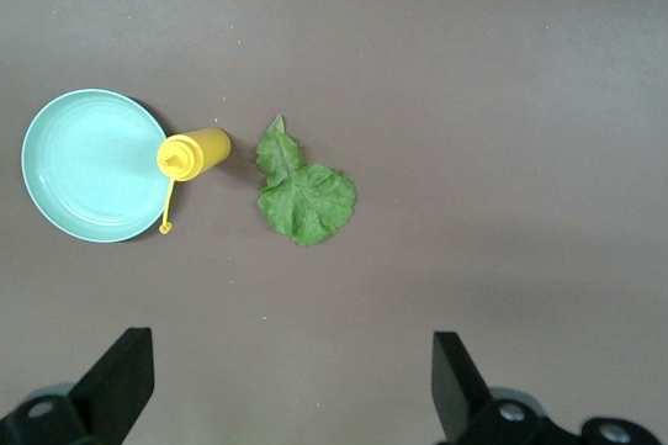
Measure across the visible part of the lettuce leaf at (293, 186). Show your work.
True size ≈ 14.5 cm
Edge pixels: (257, 153), (338, 228)
Size in pixels = √((338 - 257)² + (228 - 153)²) = 110 px
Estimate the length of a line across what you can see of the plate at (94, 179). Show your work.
True size ≈ 19.8 cm
Edge pixels: (88, 89), (100, 241)
Size in pixels = √((100 - 88)² + (241 - 89)²) = 152 px
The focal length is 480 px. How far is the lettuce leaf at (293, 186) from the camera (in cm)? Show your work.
Depth = focal length × true size / size in pixels = 480 × 14.5 / 110 = 63.3 cm
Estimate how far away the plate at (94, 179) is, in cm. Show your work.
Depth = focal length × true size / size in pixels = 480 × 19.8 / 152 = 62.5 cm
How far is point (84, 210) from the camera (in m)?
0.633
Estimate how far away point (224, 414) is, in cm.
68.6
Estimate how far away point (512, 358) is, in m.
0.655
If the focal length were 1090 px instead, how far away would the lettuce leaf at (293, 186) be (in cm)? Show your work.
Depth = focal length × true size / size in pixels = 1090 × 14.5 / 110 = 143.7 cm
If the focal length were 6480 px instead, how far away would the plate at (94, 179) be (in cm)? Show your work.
Depth = focal length × true size / size in pixels = 6480 × 19.8 / 152 = 844.1 cm
